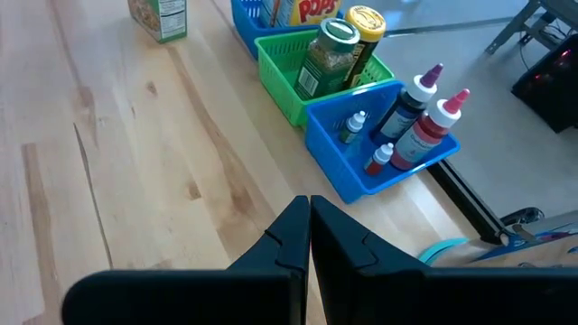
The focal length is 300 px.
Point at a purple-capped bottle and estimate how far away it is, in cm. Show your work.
Location: (414, 96)
Edge pixels: (397, 96), (421, 112)
Apparent span = sqrt((421 - 397)**2 + (112 - 96)**2) = 29 px
Actual span ~ 3.1 cm
Distance from the camera = focal length * actual span / apparent span = 300 * 3.1 / 29 = 32.1 cm
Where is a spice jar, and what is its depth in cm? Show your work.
Location: (328, 62)
Edge pixels: (306, 54), (350, 69)
Apparent span = sqrt((350 - 306)**2 + (69 - 54)**2) = 46 px
Actual span ~ 5.1 cm
Distance from the camera = focal length * actual span / apparent span = 300 * 5.1 / 46 = 33.3 cm
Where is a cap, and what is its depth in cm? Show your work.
Location: (384, 152)
Edge pixels: (375, 161), (393, 144)
Apparent span = sqrt((393 - 375)**2 + (161 - 144)**2) = 25 px
Actual span ~ 2.6 cm
Distance from the camera = focal length * actual span / apparent span = 300 * 2.6 / 25 = 31.2 cm
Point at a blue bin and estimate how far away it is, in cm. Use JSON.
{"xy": [341, 158], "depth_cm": 28.5}
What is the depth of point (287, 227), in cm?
7.8
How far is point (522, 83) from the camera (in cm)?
219.3
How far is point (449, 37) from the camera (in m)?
2.48
